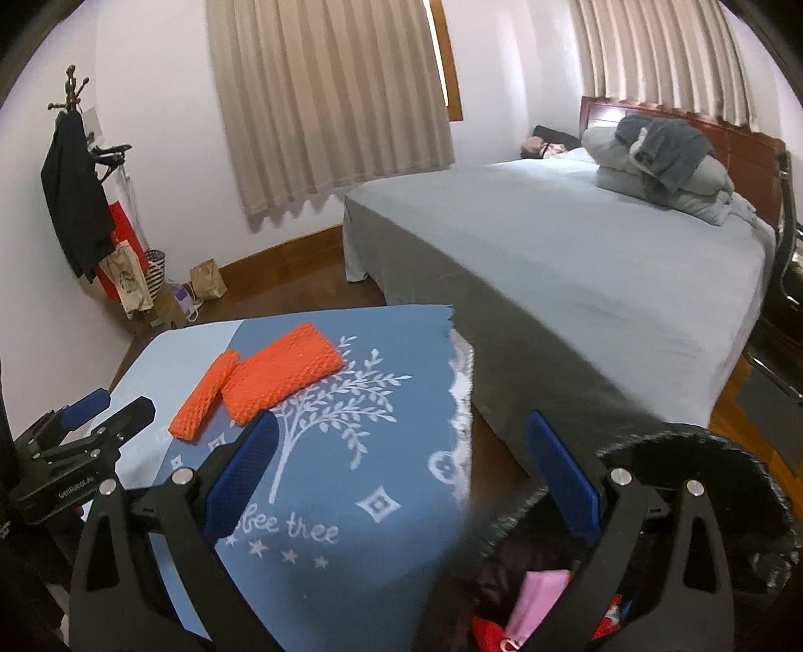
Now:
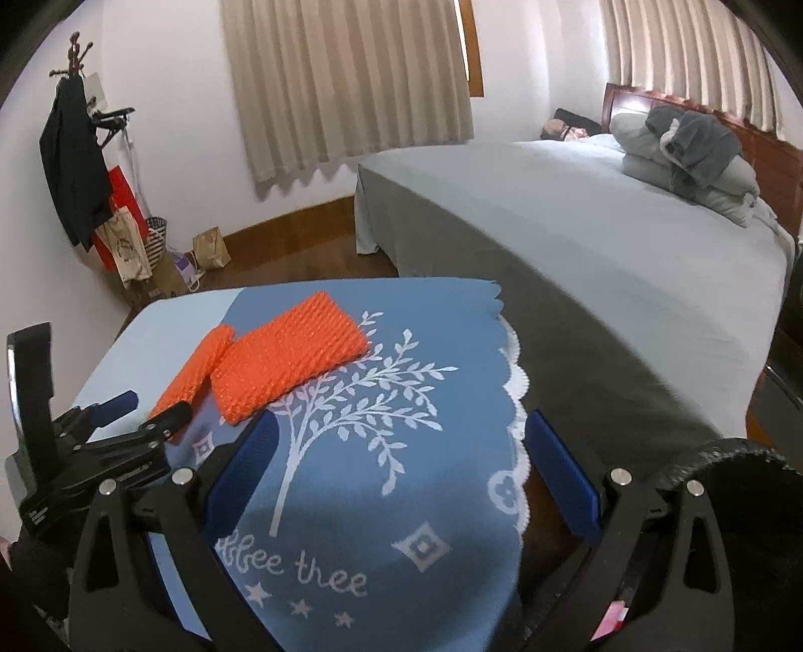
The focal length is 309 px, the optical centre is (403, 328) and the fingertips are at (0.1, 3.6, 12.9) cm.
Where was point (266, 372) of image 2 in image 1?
[265, 385]
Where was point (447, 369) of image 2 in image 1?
[403, 378]
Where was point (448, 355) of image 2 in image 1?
[405, 367]
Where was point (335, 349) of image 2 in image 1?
[317, 366]
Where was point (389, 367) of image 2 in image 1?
[359, 378]
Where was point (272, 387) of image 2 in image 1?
[270, 396]
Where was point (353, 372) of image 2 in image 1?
[332, 383]
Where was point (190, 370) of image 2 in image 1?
[205, 386]
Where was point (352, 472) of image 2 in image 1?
[329, 454]
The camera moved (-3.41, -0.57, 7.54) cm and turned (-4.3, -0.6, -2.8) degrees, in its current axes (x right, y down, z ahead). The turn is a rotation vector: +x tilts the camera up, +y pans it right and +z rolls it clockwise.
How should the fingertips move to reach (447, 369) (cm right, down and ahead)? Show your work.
In image 1: (403, 378)
Lens distortion: small
Corrected for the turn = (403, 378) rotated by (4.3, 0.6, 2.8) degrees = (404, 354)
Parallax in x = 404 - 447 = -43 px
Pixels from centre = 404 - 403 = 1 px
Depth = (focal length * move right - pixels from centre * move ahead) / parallax = (309 * (-3.41) - 1 * 7.54) / (-43) = (-1053.69 - 7.54) / (-43) = -1061.23 / (-43) = 24.7 cm
Right of the camera = (x - centre x) * depth / focal length = (447 - 403) * 24.7 / 309 = 3.5 cm
Down from the camera = (y - centre y) * depth / focal length = (369 - 328) * 24.7 / 309 = 3.3 cm
From the fingertips = (right, down, depth) - fingertips = (3.5, 3.3, 24.7) - (0.1, 3.6, 12.9) = (3.4, -0.3, 11.8) cm
Between the fingers? no
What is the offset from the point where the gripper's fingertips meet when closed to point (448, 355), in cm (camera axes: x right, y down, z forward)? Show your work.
In image 1: (405, 367)
Lens distortion: small
Corrected for the turn = (405, 367) rotated by (4.3, 0.6, 2.8) degrees = (407, 344)
Parallax in x = 407 - 448 = -41 px
Pixels from centre = 407 - 403 = 4 px
Depth = (focal length * move right - pixels from centre * move ahead) / parallax = (309 * (-3.41) - 4 * 7.54) / (-41) = (-1053.69 - 30.16) / (-41) = -1083.85 / (-41) = 26.4 cm
Right of the camera = (x - centre x) * depth / focal length = (448 - 403) * 26.4 / 309 = 3.8 cm
Down from the camera = (y - centre y) * depth / focal length = (355 - 328) * 26.4 / 309 = 2.3 cm
From the fingertips = (right, down, depth) - fingertips = (3.8, 2.3, 26.4) - (0.1, 3.6, 12.9) = (3.7, -1.3, 13.5) cm
Between the fingers? no
